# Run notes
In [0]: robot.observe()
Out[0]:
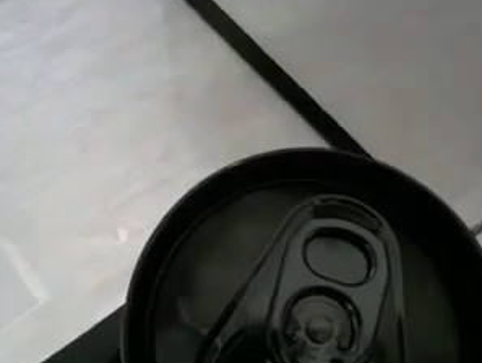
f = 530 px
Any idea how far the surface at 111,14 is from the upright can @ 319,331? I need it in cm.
24.6 centimetres
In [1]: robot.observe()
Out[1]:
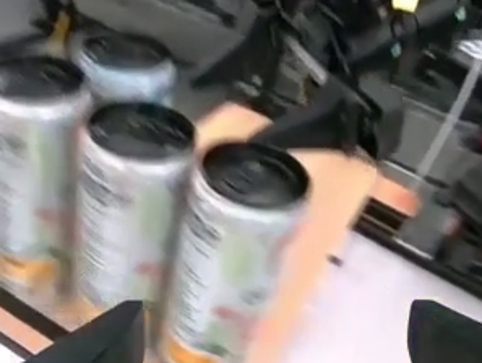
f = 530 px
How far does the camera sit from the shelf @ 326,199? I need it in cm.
52.7 centimetres
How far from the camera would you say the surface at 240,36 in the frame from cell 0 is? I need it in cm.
28.1 centimetres
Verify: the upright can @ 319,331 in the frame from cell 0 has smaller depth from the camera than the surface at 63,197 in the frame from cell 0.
Yes
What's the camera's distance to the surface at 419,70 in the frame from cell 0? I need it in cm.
28.2 centimetres
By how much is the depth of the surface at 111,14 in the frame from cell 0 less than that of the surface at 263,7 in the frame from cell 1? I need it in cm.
13.9 centimetres
